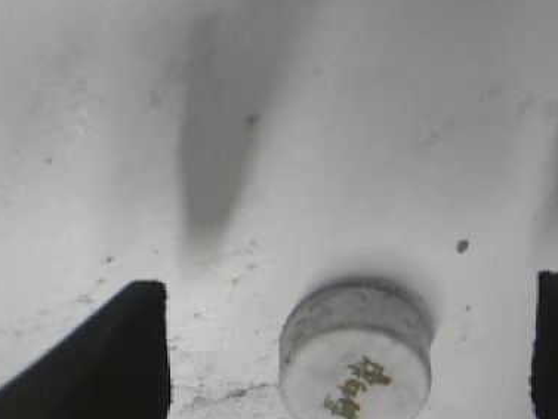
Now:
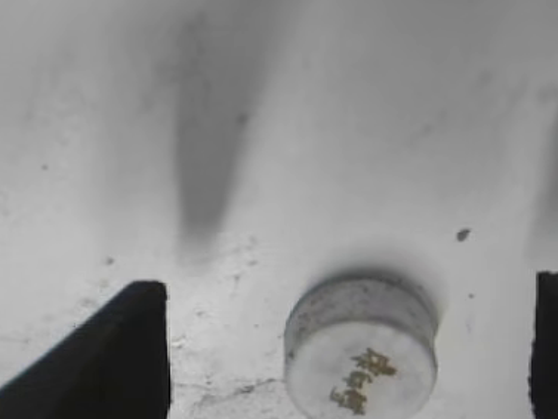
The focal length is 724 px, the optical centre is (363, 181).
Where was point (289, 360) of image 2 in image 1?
[284, 366]
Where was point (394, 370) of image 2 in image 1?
[389, 380]
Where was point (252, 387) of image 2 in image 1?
[244, 390]
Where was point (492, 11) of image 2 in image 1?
[502, 24]
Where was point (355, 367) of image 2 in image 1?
[351, 376]
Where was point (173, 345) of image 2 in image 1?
[170, 346]
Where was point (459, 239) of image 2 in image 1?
[459, 250]
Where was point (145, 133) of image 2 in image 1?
[151, 132]
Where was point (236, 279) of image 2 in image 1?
[234, 281]
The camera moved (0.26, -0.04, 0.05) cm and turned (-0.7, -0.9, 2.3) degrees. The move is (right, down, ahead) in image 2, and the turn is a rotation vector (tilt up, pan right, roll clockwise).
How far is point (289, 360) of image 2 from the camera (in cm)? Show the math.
Same point in image 1: (284, 366)
Lens distortion: small
With the camera's turn undone = (284, 366) rotated by (0.7, 0.9, -2.3) degrees = (303, 359)
Parallax in x = 303 - 289 = 14 px
Pixels from centre = 303 - 363 = -60 px
Depth = (focal length * move right - pixels from centre * move ahead) / parallax = (724 * 0.26 - (-60) * 0.05) / 14 = (188.24 - (-3)) / 14 = 191.24 / 14 = 13.7 cm
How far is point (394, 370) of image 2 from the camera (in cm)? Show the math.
Same point in image 1: (389, 380)
Lens distortion: small
With the camera's turn undone = (389, 380) rotated by (0.7, 0.9, -2.3) degrees = (408, 369)
Parallax in x = 408 - 394 = 14 px
Pixels from centre = 408 - 363 = 45 px
Depth = (focal length * move right - pixels from centre * move ahead) / parallax = (724 * 0.26 - 45 * 0.05) / 14 = (188.24 - 2.25) / 14 = 185.99 / 14 = 13.3 cm
